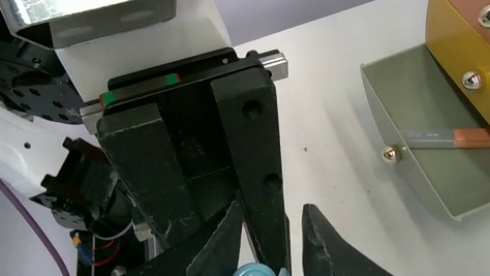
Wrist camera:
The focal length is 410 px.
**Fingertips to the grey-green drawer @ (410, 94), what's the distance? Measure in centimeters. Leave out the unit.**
40

